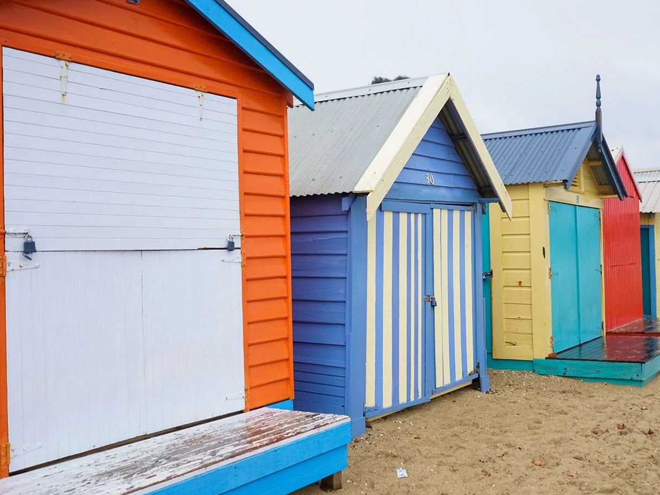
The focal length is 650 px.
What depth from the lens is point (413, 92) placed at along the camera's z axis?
7.10 metres

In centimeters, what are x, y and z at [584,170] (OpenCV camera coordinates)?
(433, -132, 1079)

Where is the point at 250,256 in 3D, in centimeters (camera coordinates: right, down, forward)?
(-64, 7, 543)

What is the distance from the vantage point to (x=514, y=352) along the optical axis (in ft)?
31.2

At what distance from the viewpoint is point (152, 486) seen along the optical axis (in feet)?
11.9

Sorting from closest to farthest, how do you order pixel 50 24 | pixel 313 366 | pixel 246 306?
pixel 50 24, pixel 246 306, pixel 313 366

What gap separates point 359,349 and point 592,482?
93.7 inches

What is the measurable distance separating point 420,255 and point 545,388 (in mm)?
2852

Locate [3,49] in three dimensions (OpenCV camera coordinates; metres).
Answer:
(-1.93, -1.18, 4.04)

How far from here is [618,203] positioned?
40.6 ft

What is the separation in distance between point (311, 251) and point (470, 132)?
247 centimetres

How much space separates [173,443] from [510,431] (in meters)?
3.61

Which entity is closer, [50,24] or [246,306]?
[50,24]

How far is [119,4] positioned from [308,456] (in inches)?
134

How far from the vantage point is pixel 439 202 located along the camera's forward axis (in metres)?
7.57

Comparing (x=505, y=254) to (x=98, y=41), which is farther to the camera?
(x=505, y=254)

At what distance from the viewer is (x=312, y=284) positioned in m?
6.57

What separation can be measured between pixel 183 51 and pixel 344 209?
6.77ft

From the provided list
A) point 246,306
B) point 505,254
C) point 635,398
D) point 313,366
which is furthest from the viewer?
point 505,254

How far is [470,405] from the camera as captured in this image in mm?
7613

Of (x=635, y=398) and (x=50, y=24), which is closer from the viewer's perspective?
(x=50, y=24)

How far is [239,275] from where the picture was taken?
5.32m

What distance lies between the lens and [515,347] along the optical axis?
9.51 metres
